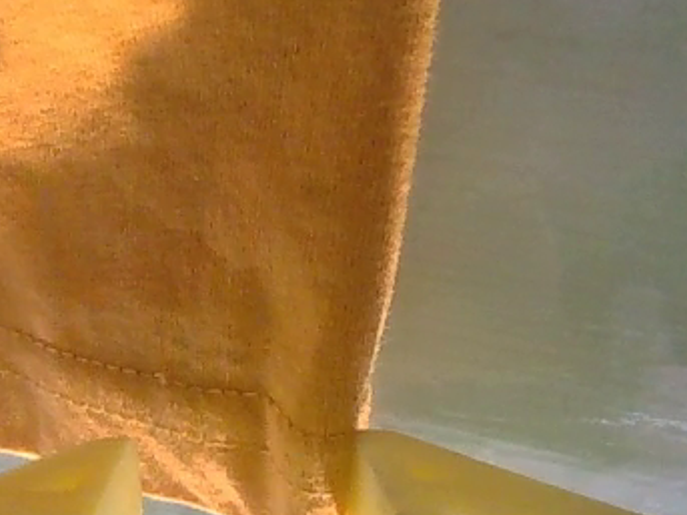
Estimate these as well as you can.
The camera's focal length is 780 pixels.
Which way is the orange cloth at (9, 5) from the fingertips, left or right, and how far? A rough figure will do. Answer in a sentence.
Measured left/right from the fingertips, the orange cloth at (9, 5) sits 3 cm to the left.
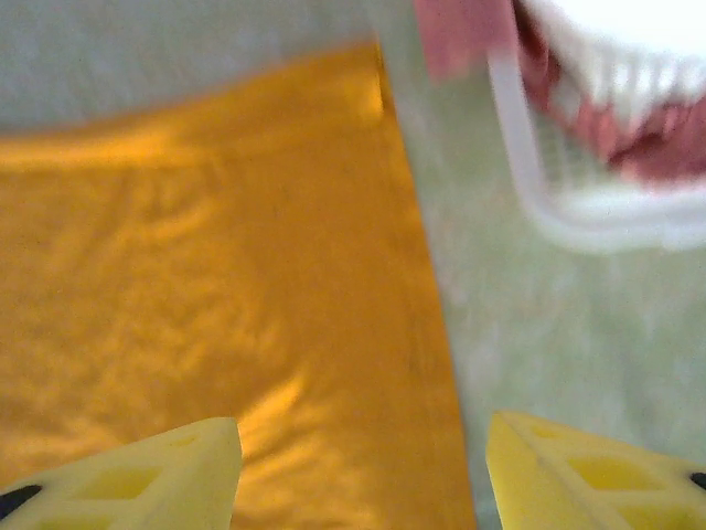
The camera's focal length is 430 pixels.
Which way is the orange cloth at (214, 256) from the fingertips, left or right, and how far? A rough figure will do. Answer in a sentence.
Measured left/right from the fingertips, the orange cloth at (214, 256) sits 11 cm to the left.
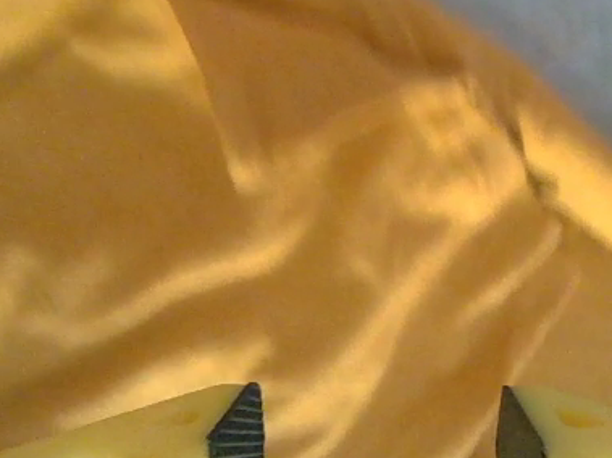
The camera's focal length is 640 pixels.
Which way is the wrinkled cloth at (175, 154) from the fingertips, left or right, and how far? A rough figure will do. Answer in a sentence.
Measured left/right from the fingertips, the wrinkled cloth at (175, 154) sits 5 cm to the left.
